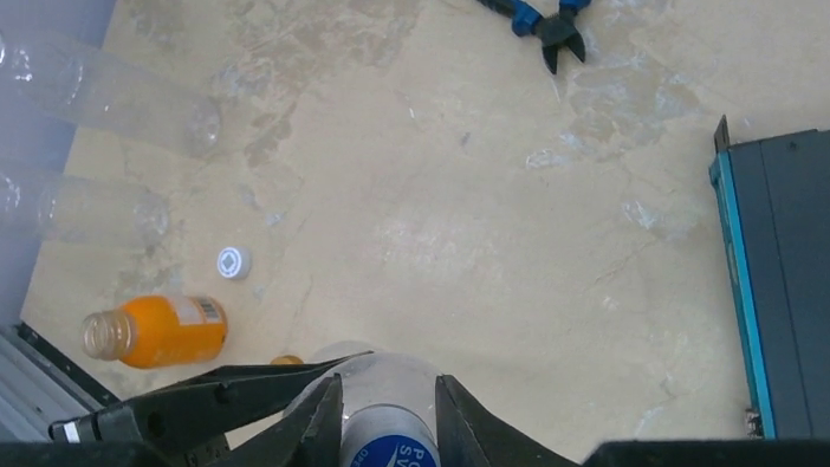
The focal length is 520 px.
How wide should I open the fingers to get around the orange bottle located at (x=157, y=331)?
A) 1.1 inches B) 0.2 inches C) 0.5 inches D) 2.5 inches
D)
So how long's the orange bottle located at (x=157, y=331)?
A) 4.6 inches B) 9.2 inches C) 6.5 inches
A)
